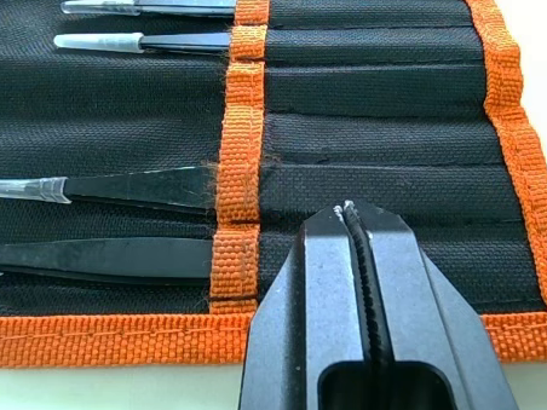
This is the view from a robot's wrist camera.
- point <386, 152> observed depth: 12 cm.
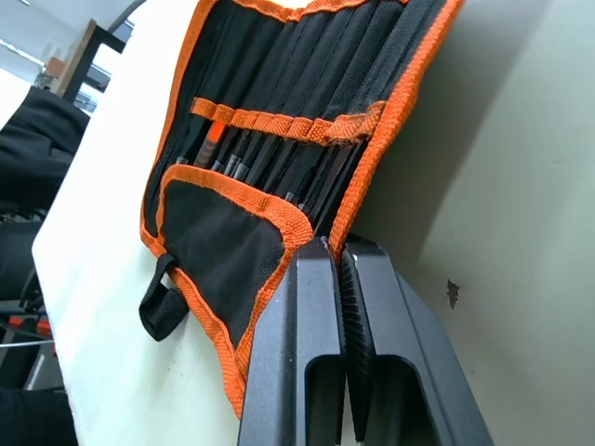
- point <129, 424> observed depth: 19 cm.
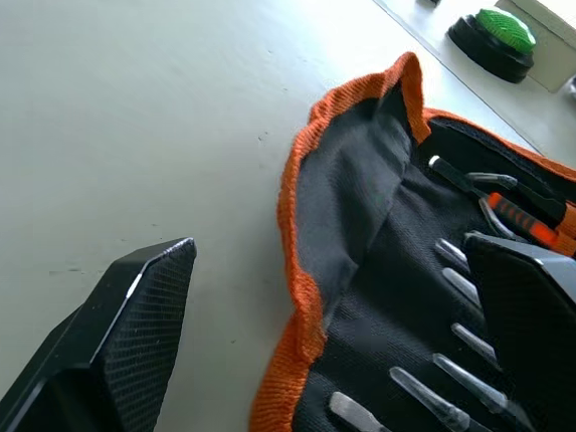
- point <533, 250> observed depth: 8 cm.
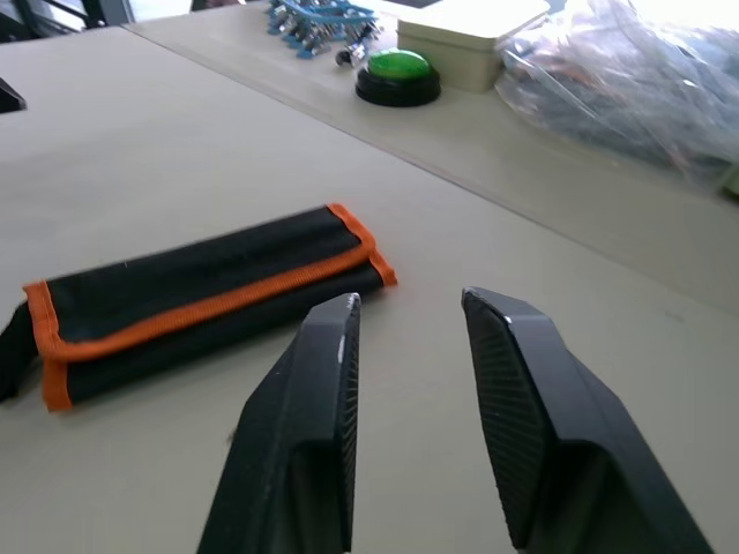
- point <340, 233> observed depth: 25 cm.
